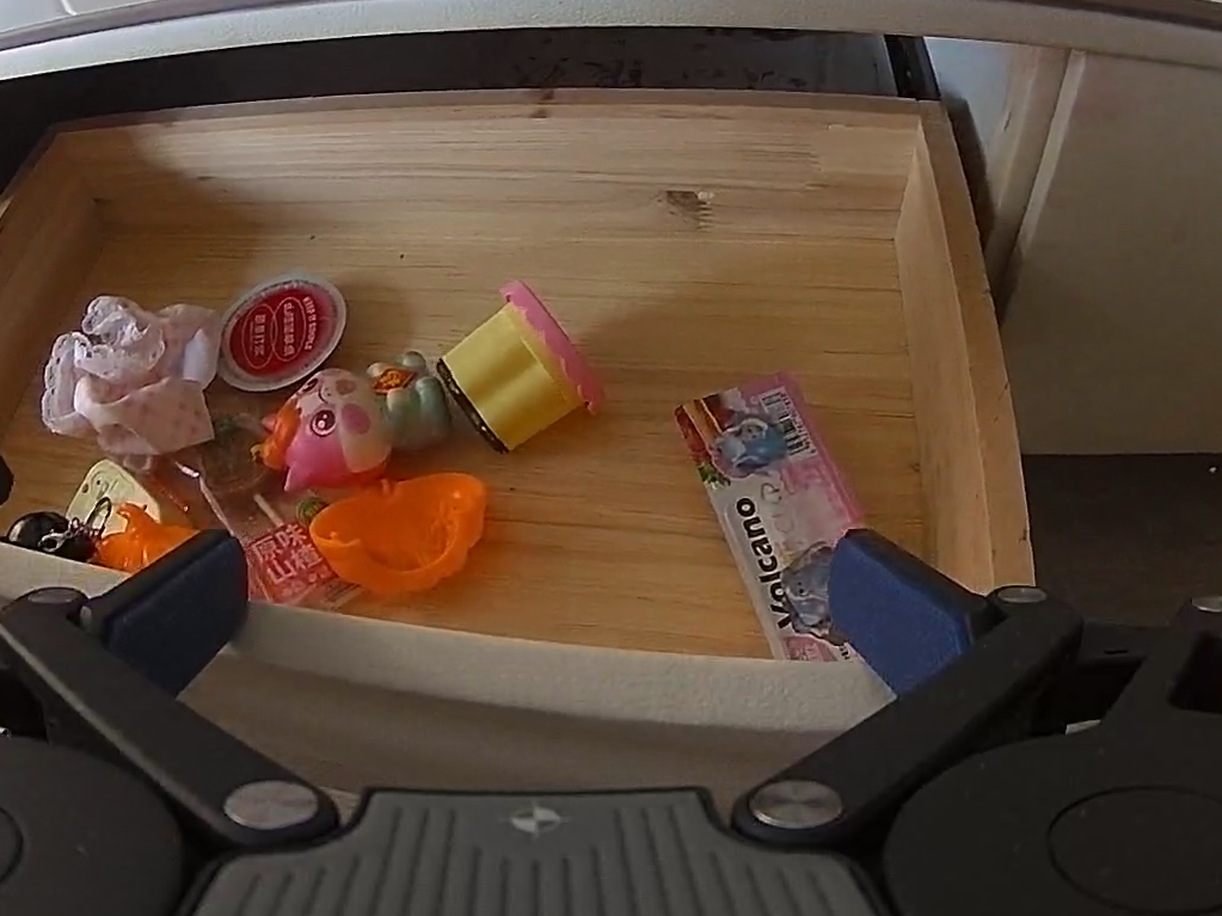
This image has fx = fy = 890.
Would shoving the orange plastic shell at (403, 524) leftward bring it closer to the middle of the picture?
a. yes
b. no
Answer: b
Which side of the crumpled wrapper at (124, 379), right or left from the camera's view, is nearer to the orange plastic shell at (403, 524) for a hand to reach in?
a. right
b. left
Answer: a
If y increases upward from the bottom of the image, is the y of the red-printed snack packet at (290, 558) minus the y of the crumpled wrapper at (124, 379) positive or negative?
a. negative
b. positive
Answer: a
If I pad the canvas so the crumpled wrapper at (124, 379) ends up centred, which side needs no padding, right or left?
a. right
b. left
Answer: a
